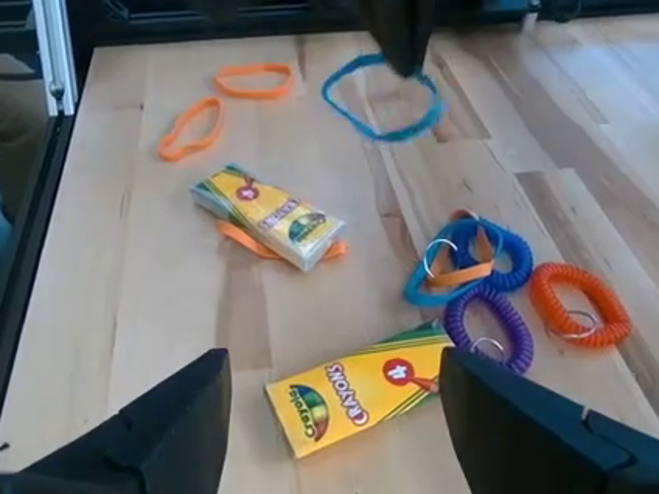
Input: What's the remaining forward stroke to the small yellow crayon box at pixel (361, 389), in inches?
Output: I'd say 4.3in.
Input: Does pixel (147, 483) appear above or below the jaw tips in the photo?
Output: Pixel (147, 483) appears below the jaw tips in the photo.
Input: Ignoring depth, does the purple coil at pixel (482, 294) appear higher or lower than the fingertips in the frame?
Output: In the frame, the purple coil at pixel (482, 294) appears higher than the fingertips.
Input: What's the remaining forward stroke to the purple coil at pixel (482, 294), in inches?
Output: I'd say 6.5in.
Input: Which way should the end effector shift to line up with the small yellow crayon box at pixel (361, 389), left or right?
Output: Going by the photo, right.
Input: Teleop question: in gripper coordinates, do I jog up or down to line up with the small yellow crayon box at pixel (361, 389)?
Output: It's down.
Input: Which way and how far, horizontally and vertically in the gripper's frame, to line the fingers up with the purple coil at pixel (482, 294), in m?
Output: Move 0.092m to the right and 0.052m down.
